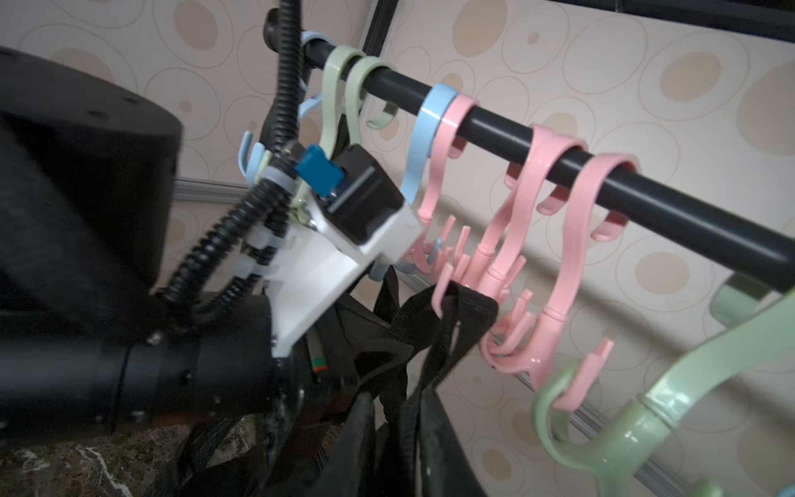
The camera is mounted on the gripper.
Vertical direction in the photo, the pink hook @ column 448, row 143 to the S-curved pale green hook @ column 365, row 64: up.
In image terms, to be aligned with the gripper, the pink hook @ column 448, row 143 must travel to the left.
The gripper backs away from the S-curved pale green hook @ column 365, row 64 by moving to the right.
